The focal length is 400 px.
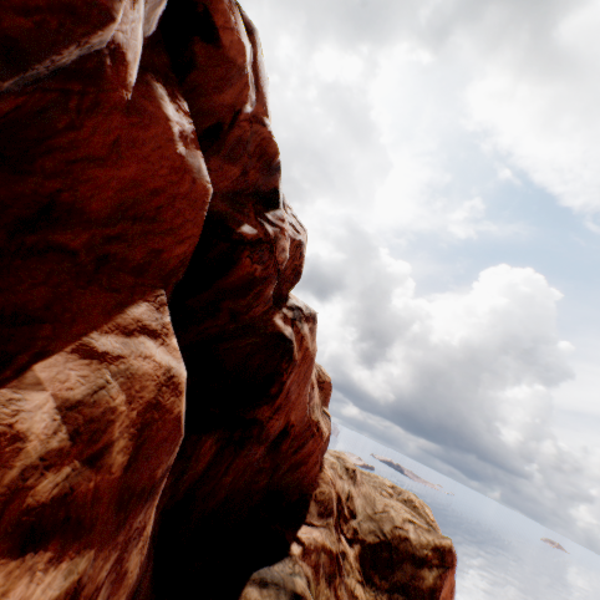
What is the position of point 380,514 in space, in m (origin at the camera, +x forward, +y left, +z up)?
(16.85, -3.48, -9.14)

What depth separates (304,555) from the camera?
10.9 meters

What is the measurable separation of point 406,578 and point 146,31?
56.6 ft

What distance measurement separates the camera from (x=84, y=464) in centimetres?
382

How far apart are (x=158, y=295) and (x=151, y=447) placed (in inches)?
80.9

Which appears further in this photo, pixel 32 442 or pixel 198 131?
pixel 198 131

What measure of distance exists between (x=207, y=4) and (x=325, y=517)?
539 inches

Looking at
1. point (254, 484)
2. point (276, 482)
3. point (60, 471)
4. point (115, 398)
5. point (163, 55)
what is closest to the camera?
point (60, 471)

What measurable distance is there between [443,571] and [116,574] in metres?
14.8

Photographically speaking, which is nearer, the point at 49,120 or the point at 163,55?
the point at 49,120

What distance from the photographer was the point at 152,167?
4906 millimetres

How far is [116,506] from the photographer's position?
170 inches

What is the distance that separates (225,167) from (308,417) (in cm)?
851

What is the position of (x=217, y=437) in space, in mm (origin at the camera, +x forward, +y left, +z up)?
(9147, 1832, -3100)

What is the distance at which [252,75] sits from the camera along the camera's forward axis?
7514 millimetres

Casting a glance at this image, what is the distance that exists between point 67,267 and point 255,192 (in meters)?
6.24

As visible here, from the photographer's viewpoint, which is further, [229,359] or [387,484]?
[387,484]

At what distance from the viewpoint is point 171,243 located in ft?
19.2

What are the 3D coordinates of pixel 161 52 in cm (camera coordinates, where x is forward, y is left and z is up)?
(513, 173, 312)

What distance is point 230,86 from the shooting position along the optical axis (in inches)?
269

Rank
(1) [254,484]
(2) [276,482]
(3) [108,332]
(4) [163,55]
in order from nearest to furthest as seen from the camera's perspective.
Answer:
(3) [108,332] → (4) [163,55] → (1) [254,484] → (2) [276,482]

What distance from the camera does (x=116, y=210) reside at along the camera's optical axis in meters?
4.84

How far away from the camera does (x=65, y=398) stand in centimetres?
375
